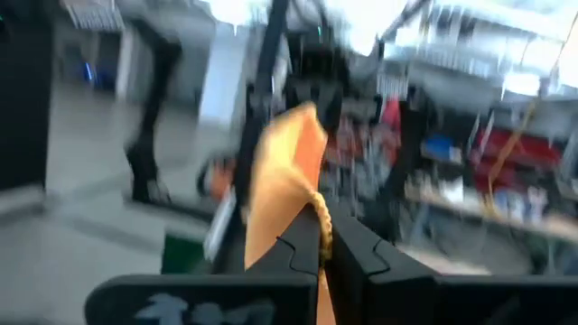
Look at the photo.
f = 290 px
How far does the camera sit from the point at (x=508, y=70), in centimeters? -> 351.2 centimeters
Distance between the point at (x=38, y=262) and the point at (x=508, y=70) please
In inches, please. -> 187.6 inches
